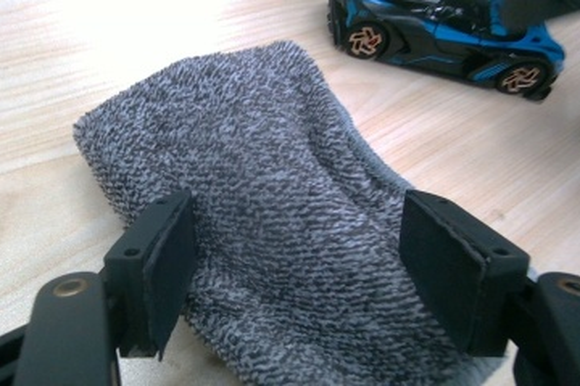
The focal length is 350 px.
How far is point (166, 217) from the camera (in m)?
0.080
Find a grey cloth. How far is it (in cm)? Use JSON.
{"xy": [231, 129], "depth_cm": 10.4}
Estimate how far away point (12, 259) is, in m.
0.117
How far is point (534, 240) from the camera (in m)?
0.155
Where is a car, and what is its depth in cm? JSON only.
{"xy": [447, 37], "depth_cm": 18.3}
